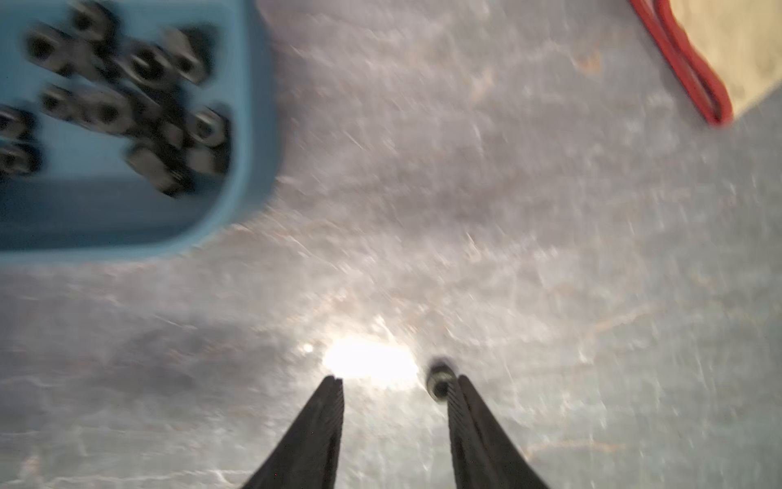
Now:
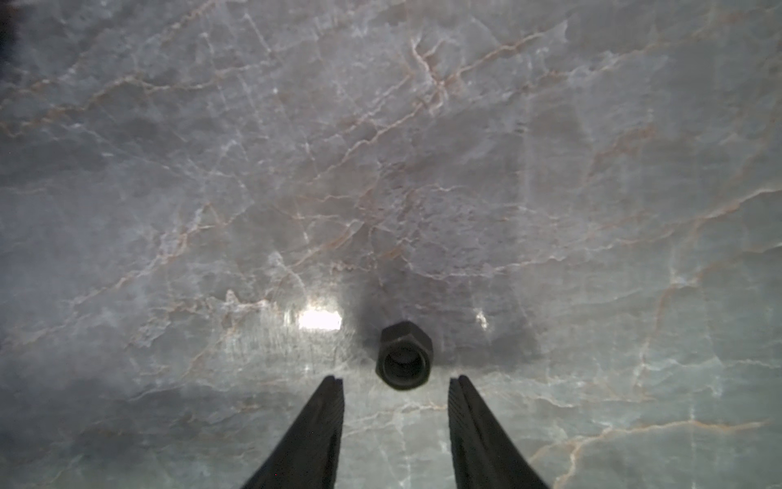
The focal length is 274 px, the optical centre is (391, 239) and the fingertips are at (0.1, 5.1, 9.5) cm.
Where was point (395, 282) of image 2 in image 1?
[441, 341]
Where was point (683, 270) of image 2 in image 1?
[585, 354]
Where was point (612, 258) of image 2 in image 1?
[551, 343]
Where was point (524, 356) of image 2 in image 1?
[503, 391]
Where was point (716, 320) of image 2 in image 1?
[602, 383]
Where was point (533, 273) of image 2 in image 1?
[513, 346]
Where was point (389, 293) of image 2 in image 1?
[437, 347]
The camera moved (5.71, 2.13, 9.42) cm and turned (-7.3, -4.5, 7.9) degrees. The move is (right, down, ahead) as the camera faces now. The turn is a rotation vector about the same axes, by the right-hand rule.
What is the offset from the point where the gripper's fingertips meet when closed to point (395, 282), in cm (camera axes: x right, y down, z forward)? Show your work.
In image 1: (441, 341)
Lens distortion: small
Corrected for the turn = (441, 341) rotated by (7.3, 4.5, -7.9) degrees = (472, 295)
Disparity in x = 472 - 395 = 77 px
Pixels from centre = 472 - 391 = 81 px
Depth = (focal length · move right - pixels from centre · move ahead) / disparity = (274 · 5.71 - 81 · 9.42) / 77 = (1564.54 - 763.02) / 77 = 801.52 / 77 = 10.4 cm
Right of the camera = (x - centre x) · depth / focal length = (395 - 391) · 10.4 / 274 = 0.2 cm
Down from the camera = (y - centre y) · depth / focal length = (282 - 239) · 10.4 / 274 = 1.6 cm
Offset = (right, down, depth) - fingertips = (0.2, 1.6, 10.4) - (0.1, 5.1, 9.5) = (0.1, -3.5, 0.9) cm
Would the fingertips close on that exact spot? no
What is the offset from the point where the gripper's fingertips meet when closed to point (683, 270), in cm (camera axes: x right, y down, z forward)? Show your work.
In image 1: (585, 354)
Lens distortion: small
Corrected for the turn = (585, 354) rotated by (7.3, 4.5, -7.9) degrees = (623, 291)
Disparity in x = 623 - 683 = -60 px
Pixels from centre = 623 - 391 = 232 px
Depth = (focal length · move right - pixels from centre · move ahead) / disparity = (274 · 5.71 - 232 · 9.42) / (-60) = (1564.54 - 2185.44) / (-60) = -620.9 / (-60) = 10.3 cm
Right of the camera = (x - centre x) · depth / focal length = (683 - 391) · 10.3 / 274 = 11.0 cm
Down from the camera = (y - centre y) · depth / focal length = (270 - 239) · 10.3 / 274 = 1.2 cm
Offset = (right, down, depth) - fingertips = (11.0, 1.2, 10.3) - (0.1, 5.1, 9.5) = (10.9, -3.9, 0.8) cm
Would the fingertips close on that exact spot? no
